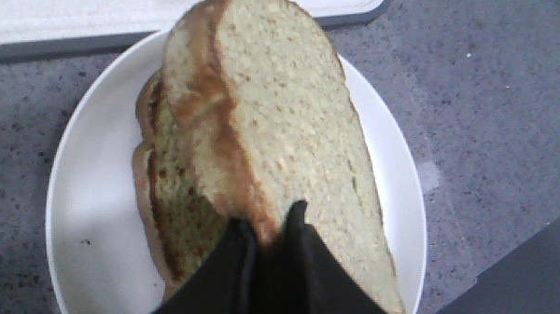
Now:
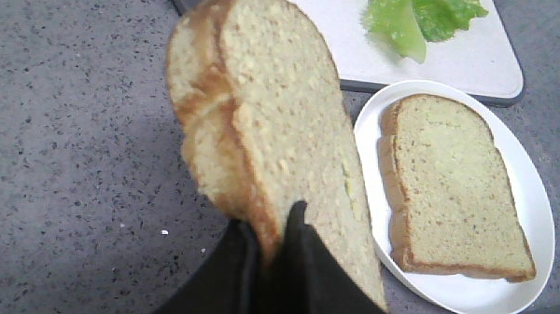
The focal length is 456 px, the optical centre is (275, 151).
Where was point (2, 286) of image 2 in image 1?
out of view
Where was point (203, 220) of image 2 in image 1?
out of view
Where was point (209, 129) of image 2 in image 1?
moved
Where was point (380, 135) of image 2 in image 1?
[137, 141]
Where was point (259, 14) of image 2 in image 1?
moved
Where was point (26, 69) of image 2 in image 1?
out of view
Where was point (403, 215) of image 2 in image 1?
hidden
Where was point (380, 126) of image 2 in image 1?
[136, 123]
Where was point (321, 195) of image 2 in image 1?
moved
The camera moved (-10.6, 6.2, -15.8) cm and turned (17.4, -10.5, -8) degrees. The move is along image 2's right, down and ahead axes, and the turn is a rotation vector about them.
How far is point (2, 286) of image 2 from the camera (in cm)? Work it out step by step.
In image 1: out of view, so can't triangulate
Depth by eye: about 22.0 cm
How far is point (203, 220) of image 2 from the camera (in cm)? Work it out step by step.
In image 1: out of view, so can't triangulate
Depth by eye: about 27.4 cm
